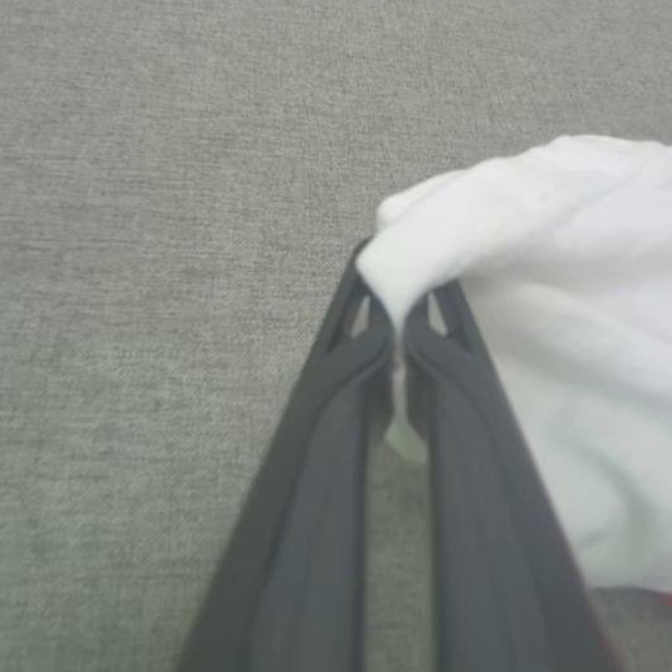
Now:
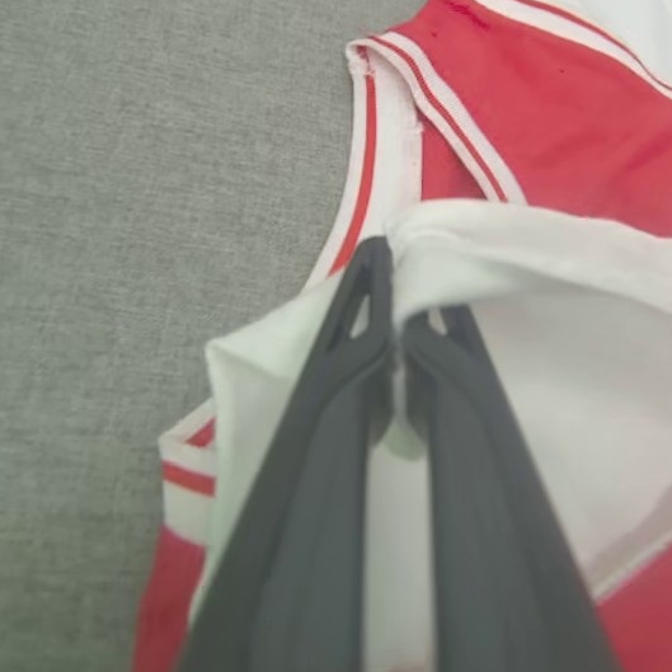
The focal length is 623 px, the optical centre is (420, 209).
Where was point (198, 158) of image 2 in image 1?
[148, 1]
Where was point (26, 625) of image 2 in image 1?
[21, 273]
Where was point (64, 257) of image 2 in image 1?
[43, 61]
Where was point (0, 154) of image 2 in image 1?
out of view
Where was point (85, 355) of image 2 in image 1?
[62, 116]
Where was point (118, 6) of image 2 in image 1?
out of view
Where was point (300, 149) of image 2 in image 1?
out of view
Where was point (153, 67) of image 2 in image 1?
out of view
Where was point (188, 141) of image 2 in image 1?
out of view
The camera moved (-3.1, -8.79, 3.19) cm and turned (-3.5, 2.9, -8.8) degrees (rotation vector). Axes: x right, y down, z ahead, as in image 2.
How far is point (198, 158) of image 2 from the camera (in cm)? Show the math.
In image 1: (148, 1)
Lens distortion: small
Corrected for the turn = (148, 1) rotated by (3.5, -2.9, 8.8) degrees = (142, -91)
Parallax in y = -91 - 158 = -249 px
Pixels from centre = -91 - 209 = -300 px
Depth = (focal length · move down - pixels from centre · move ahead) / parallax = (623 · (-8.79) - (-300) · 3.19) / (-249) = (-5476.17 - (-957)) / (-249) = -4519.17 / (-249) = 18.1 cm
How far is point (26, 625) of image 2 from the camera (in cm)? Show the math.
In image 1: (21, 273)
Lens distortion: too large to triangulate
Estimated depth ≈ 11.4 cm
